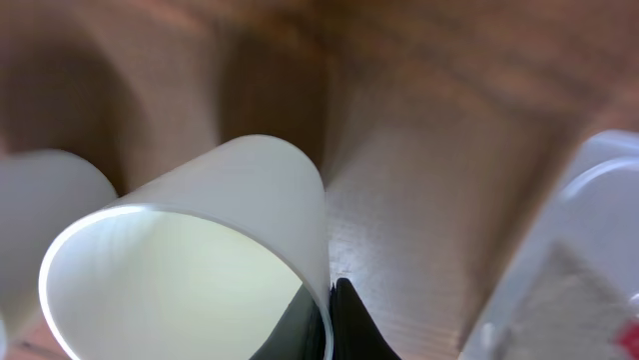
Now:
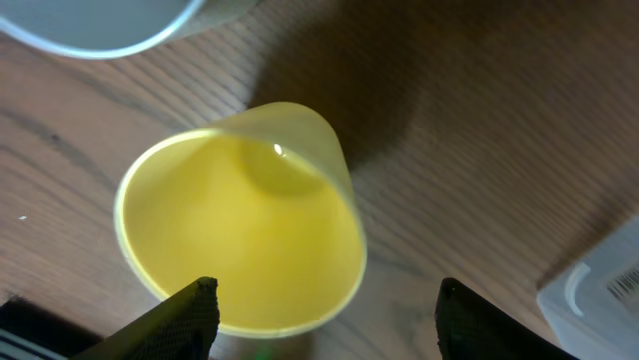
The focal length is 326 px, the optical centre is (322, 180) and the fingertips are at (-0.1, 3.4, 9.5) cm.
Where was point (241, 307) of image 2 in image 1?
out of view
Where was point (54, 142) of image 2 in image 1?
[27, 348]
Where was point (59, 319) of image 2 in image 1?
out of view
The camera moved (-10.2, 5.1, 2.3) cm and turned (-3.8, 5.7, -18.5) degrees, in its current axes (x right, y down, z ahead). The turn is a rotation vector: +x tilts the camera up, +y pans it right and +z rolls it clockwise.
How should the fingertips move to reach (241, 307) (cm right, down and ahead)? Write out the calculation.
Same point in image 1: out of view, so can't triangulate
Depth by eye ≈ 12.3 cm
Right of the camera = (x − centre x) × depth / focal length = (241 − 322) × 12.3 / 326 = -3.1 cm
Down from the camera = (y − centre y) × depth / focal length = (307 − 180) × 12.3 / 326 = 4.8 cm
Offset = (right, down, depth) − fingertips = (-3.1, 4.8, 12.3) − (-0.1, 3.4, 9.5) = (-3.0, 1.4, 2.8) cm
Between the fingers? no
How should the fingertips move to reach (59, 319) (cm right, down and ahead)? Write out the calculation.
Same point in image 1: out of view, so can't triangulate
Depth by eye ≈ 24.7 cm
Right of the camera ≈ -20.2 cm
Down from the camera ≈ 10.7 cm
Offset = (right, down, depth) − fingertips = (-20.2, 10.7, 24.7) − (-0.1, 3.4, 9.5) = (-20.1, 7.3, 15.2) cm
Between the fingers? no
